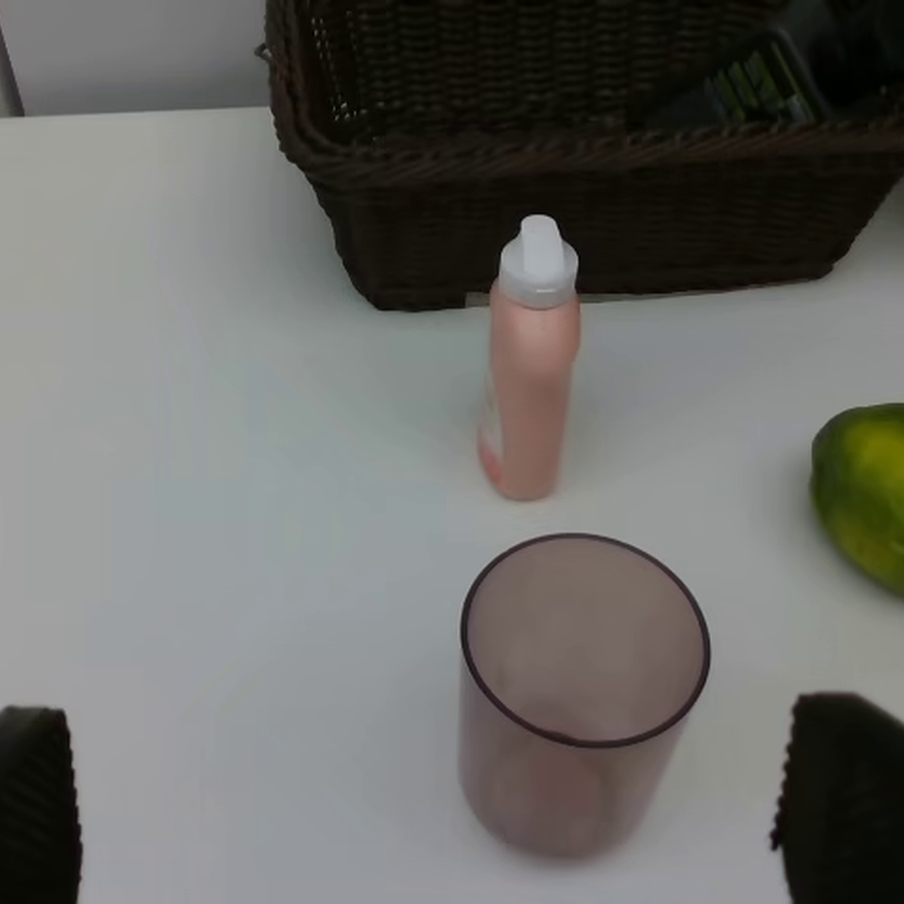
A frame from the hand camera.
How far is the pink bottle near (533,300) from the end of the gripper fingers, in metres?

The pink bottle near (533,300) is 0.299 m away.

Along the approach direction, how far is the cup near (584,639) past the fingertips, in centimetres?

The cup near (584,639) is 21.5 cm ahead.

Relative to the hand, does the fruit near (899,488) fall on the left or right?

Looks like right.

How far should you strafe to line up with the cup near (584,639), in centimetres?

Roughly 5.9 cm to the right.

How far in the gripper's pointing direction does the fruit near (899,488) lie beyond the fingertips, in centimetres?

The fruit near (899,488) is 27.1 cm ahead.

